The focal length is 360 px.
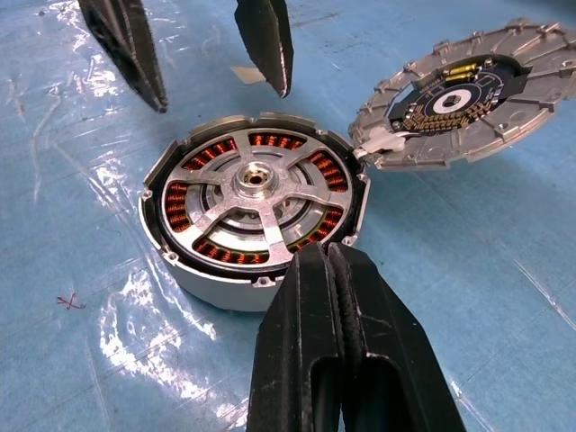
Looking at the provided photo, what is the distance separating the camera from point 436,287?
0.511ft

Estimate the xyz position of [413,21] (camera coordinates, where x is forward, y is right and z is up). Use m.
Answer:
(0.306, 0.113, 0.174)

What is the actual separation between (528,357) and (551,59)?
114 mm

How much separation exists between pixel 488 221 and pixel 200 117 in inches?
6.87

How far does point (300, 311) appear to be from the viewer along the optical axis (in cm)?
6.7

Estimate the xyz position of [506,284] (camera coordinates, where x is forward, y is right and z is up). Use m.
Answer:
(0.157, 0.099, -0.029)

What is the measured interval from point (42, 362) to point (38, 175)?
0.106m

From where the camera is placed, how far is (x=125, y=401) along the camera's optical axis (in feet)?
0.417

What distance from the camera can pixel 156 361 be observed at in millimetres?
135

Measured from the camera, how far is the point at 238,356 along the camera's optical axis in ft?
0.451

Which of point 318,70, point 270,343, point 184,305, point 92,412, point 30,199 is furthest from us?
point 318,70

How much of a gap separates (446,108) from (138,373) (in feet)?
0.539

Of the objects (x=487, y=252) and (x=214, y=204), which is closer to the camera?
(x=214, y=204)

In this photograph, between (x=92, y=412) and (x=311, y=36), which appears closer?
(x=92, y=412)

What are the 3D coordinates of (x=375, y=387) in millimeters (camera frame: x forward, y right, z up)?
(61, 16, -29)

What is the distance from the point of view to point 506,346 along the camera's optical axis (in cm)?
14.0

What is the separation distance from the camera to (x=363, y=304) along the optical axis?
6.9 centimetres

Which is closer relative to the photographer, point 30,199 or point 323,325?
point 323,325

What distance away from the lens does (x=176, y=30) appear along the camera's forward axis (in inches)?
11.53

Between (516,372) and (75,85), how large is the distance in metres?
0.300

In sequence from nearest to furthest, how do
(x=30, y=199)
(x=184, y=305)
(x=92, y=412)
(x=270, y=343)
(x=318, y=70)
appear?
(x=270, y=343) < (x=92, y=412) < (x=184, y=305) < (x=30, y=199) < (x=318, y=70)

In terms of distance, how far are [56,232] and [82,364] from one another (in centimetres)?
6.9

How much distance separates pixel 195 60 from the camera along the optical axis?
263 mm
